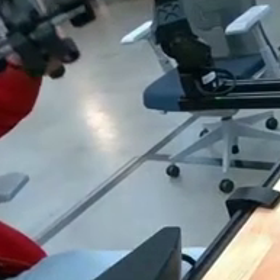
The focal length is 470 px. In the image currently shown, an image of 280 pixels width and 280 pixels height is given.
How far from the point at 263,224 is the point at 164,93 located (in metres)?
1.72

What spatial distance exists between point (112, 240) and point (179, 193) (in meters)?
0.40

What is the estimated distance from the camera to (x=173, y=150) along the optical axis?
2743 millimetres

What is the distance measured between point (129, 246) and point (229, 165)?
674 millimetres

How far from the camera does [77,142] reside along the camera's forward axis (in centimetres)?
340.0

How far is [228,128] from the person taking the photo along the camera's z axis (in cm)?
246.6

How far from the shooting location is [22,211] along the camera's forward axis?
270.0cm

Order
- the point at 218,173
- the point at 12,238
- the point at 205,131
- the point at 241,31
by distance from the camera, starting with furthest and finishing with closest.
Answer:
the point at 205,131, the point at 218,173, the point at 241,31, the point at 12,238

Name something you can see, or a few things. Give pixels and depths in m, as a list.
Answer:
- office chair (211,18): 2.214 m

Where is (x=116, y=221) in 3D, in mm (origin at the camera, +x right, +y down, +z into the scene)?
(-101, 387, 2250)

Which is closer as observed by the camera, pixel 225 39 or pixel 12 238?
pixel 12 238

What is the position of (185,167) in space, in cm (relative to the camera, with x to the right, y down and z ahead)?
(24.9, 14.9, 250.5)

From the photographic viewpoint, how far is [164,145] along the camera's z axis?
9.325 ft

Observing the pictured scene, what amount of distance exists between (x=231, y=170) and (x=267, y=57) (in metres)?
0.59

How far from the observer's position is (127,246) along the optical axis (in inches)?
79.91

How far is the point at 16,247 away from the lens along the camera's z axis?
0.91 m

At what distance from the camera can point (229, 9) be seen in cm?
216.1
